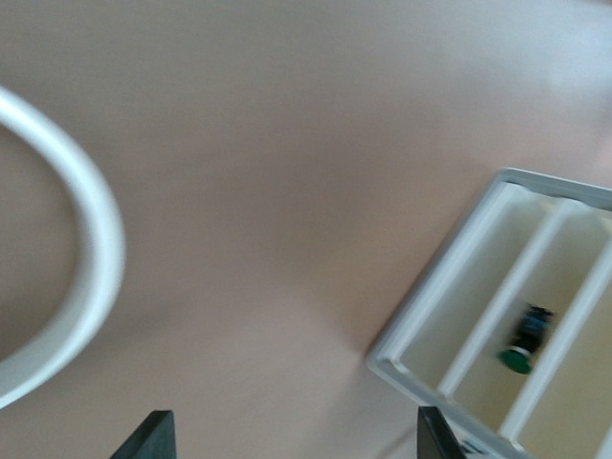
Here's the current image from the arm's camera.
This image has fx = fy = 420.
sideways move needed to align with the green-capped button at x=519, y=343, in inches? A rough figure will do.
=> 9 inches to the right
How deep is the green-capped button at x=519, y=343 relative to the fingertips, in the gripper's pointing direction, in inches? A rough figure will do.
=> 12 inches
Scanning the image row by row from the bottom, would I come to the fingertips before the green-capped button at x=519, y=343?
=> yes
